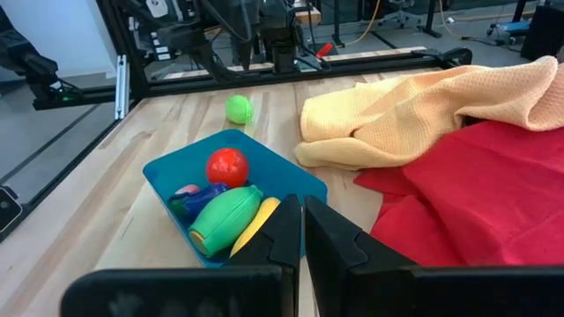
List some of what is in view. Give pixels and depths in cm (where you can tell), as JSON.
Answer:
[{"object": "yellow banana", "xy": [261, 219]}, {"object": "purple eggplant", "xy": [198, 202], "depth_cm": 31.6}, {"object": "red tomato", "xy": [227, 165], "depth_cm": 33.0}]

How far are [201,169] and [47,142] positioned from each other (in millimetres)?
2887

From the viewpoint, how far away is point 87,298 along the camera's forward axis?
0.034 m

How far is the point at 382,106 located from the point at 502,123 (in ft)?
0.572

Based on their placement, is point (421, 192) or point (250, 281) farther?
point (421, 192)

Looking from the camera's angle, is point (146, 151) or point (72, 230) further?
point (146, 151)

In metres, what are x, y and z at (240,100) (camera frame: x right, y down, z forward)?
(-0.071, -0.105, 0.525)

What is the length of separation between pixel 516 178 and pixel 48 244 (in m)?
0.472

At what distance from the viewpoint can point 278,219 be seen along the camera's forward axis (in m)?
0.082

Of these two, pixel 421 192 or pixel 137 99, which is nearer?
pixel 421 192

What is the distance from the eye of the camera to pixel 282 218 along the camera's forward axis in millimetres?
83

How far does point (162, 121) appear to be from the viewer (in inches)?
23.11

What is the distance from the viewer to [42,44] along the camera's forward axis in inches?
135.13

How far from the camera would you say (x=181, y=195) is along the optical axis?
32.8 cm

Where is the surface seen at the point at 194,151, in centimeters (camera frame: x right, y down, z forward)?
(-10.5, -0.8, 35.7)

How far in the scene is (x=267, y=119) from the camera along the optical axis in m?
0.540

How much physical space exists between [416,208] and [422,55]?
58.5 centimetres

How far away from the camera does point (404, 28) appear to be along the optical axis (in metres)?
4.480
